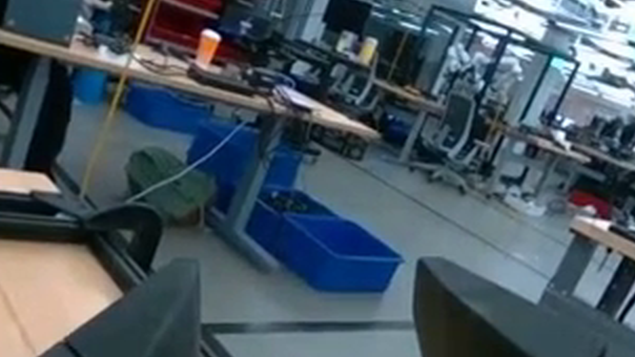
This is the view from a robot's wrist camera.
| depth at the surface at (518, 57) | 558.6 centimetres |
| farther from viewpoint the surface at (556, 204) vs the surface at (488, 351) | the surface at (556, 204) |
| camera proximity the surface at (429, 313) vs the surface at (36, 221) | the surface at (429, 313) |
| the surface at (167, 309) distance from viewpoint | 8.2 centimetres |
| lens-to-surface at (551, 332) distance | 8.1 centimetres |
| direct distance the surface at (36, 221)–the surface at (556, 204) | 544.4 centimetres |
